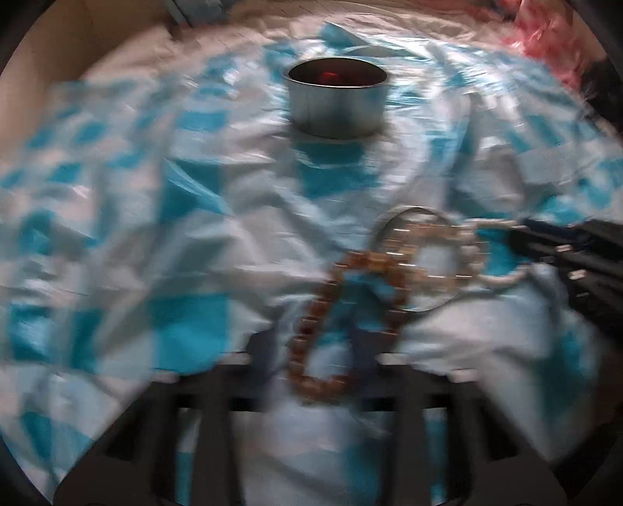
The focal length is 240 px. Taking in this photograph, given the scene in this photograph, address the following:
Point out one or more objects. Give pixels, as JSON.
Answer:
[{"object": "amber bead bracelet", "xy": [331, 311]}]

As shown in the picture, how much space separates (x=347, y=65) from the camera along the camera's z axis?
0.19 meters

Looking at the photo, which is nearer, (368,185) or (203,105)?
(368,185)

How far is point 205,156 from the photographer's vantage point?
0.556 feet

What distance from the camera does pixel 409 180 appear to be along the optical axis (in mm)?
162

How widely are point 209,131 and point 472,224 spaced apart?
236mm

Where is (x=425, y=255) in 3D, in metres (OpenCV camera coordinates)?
(0.071, 0.001, 0.135)

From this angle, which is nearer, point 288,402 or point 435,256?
point 288,402

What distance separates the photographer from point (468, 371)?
0.09 m

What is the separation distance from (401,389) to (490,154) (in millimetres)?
212

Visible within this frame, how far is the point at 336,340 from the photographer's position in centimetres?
11.6

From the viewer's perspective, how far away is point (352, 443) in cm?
8.5

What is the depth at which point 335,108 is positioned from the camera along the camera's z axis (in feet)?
0.54

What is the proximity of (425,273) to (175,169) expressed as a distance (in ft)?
0.61

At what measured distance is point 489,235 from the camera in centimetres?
13.6

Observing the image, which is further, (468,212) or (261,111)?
(261,111)

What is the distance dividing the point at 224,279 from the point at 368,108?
0.551 feet

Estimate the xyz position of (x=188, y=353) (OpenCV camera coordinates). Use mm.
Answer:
(-70, 58, 118)
